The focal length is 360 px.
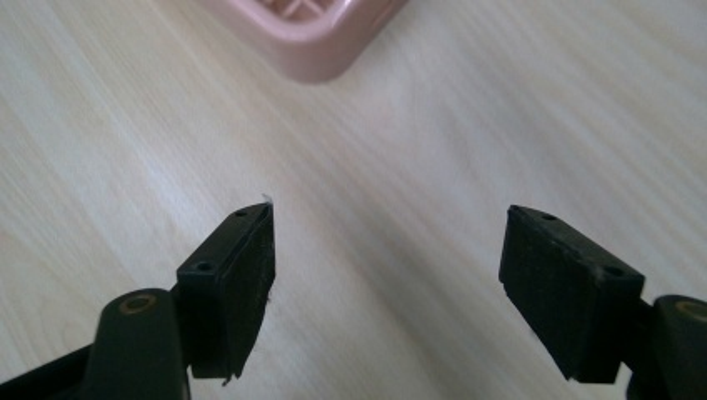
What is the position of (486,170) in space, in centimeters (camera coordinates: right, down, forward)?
(5.7, -1.2, 15.4)

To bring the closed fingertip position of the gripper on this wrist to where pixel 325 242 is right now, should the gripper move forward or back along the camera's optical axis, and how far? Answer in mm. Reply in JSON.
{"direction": "forward", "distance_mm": 42}

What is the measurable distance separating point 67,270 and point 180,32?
118mm

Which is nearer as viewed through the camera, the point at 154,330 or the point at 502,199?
the point at 154,330

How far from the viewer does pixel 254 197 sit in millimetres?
157

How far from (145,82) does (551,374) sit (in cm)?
21.6

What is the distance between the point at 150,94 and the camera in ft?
0.533

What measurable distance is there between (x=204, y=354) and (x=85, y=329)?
12.6 cm

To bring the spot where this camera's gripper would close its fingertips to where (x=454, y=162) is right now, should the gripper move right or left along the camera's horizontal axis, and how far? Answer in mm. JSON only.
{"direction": "right", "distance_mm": 34}

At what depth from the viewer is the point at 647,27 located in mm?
156

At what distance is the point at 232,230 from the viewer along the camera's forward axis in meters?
0.080

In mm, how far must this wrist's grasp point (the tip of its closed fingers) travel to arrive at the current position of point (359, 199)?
44

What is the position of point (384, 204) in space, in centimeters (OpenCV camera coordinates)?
(1.3, 0.2, 15.4)

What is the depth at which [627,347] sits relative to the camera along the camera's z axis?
0.067 metres

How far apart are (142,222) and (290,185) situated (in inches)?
2.66

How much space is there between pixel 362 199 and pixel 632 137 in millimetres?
118

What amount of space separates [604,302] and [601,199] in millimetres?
106

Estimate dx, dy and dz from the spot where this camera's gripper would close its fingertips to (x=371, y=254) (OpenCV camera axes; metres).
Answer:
(-0.001, 0.017, 0.041)

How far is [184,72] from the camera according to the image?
0.163 metres

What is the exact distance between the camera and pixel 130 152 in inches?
6.32

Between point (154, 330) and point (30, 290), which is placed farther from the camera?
point (30, 290)

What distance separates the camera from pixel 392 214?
154 millimetres

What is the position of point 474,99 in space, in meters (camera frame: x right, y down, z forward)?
(0.053, -0.043, 0.156)

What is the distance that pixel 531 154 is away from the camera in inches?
6.06

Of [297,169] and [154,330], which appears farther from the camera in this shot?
[297,169]
